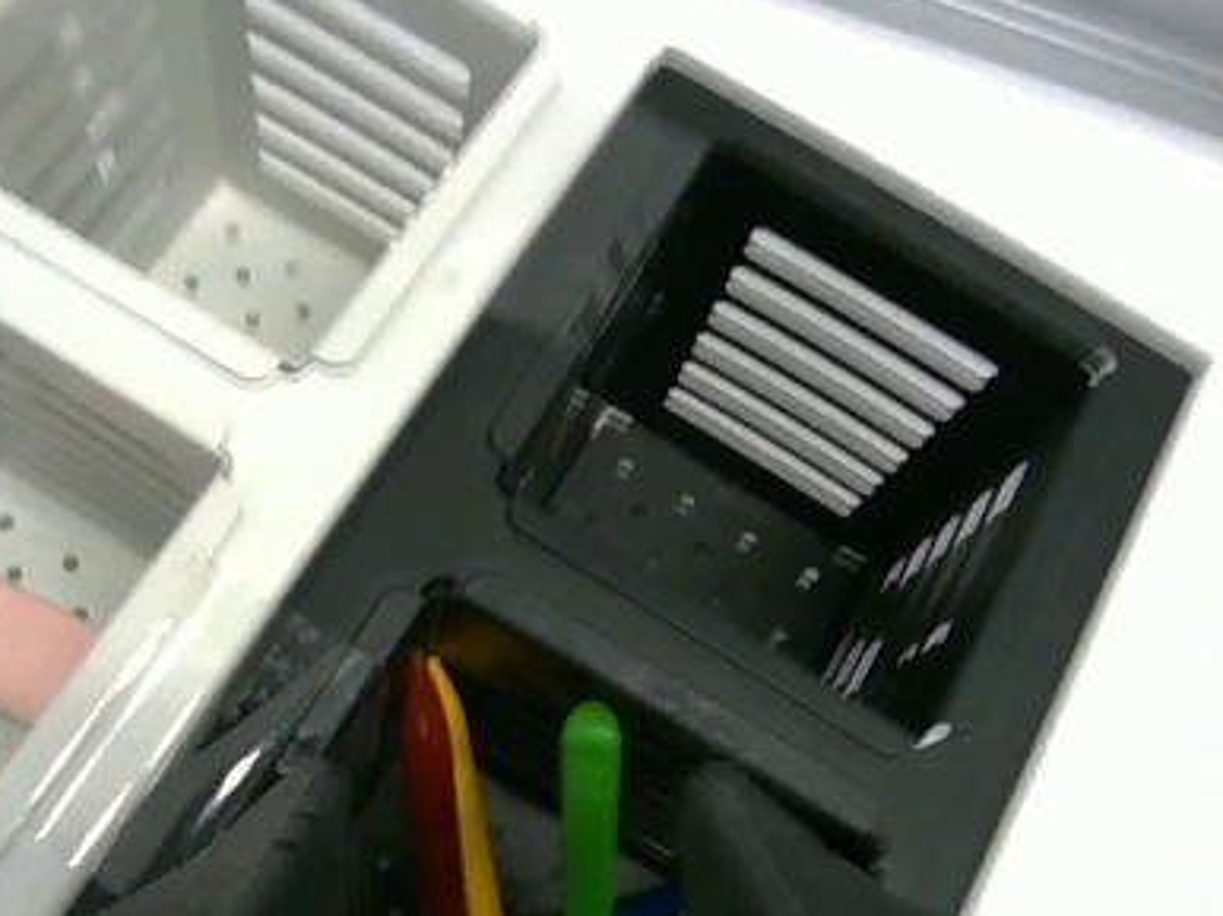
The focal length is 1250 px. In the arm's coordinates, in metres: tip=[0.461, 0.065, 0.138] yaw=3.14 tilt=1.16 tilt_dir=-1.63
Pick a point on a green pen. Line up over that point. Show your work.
Green pen: pixel (590, 743)
Spot straight below the gripper: (471, 855)
Gap right in the picture ≈ 0.014 m
Gap up in the picture ≈ 0.011 m
Picture right, in the arm's axes = (cos(yaw), sin(yaw)) = (cos(3.14), sin(3.14)) = (-1.000, 0.002)
Picture up, in the arm's axes = (-sin(yaw), cos(yaw)) = (-0.002, -1.000)
Move = gap right · picture right + gap up · picture up = 0.014 · (-1.000, 0.002) + 0.011 · (-0.002, -1.000) = (-0.014, -0.011) m
Target = tip + move = (0.461, 0.065) + (-0.014, -0.011) = (0.447, 0.054) m
Length of the move = √((-0.014)² + (-0.011)²) = 0.018 m
Lined up to begin with (within 0.02 m)? 0.018 < 0.02, so yes
